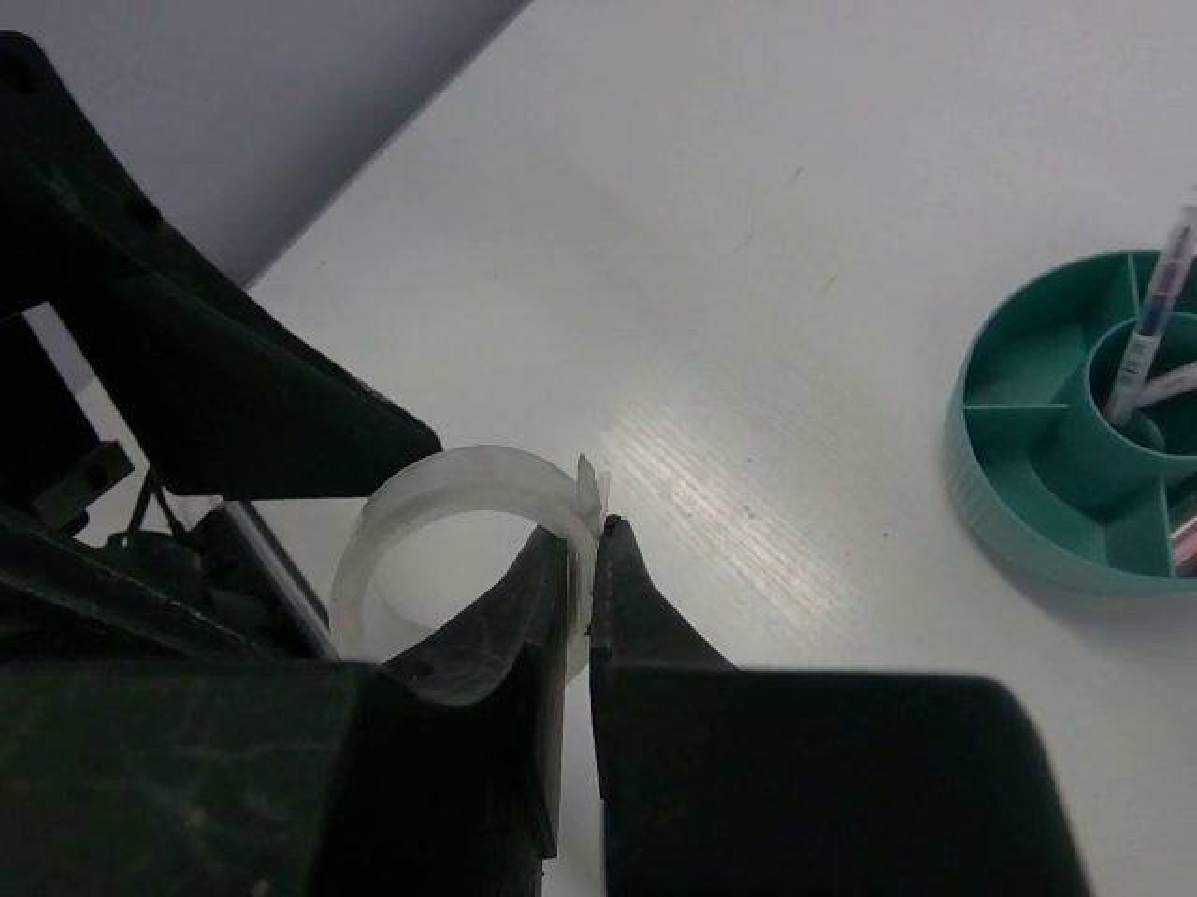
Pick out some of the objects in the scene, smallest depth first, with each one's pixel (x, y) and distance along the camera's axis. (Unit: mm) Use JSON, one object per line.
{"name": "clear pen", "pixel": [1169, 275], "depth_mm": 271}
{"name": "teal round desk organizer", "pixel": [1063, 496], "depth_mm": 359}

